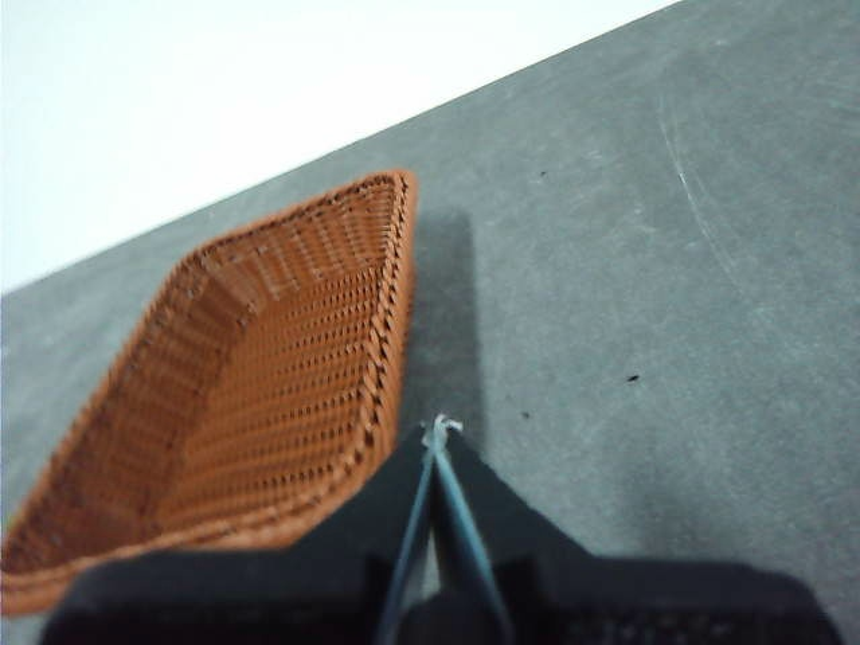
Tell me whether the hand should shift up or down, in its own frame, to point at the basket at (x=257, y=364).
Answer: Move down.
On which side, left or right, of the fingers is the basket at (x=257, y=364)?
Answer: Easy: left.
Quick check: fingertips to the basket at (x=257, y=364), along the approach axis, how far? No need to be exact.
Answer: About 0.25 m along the axis.
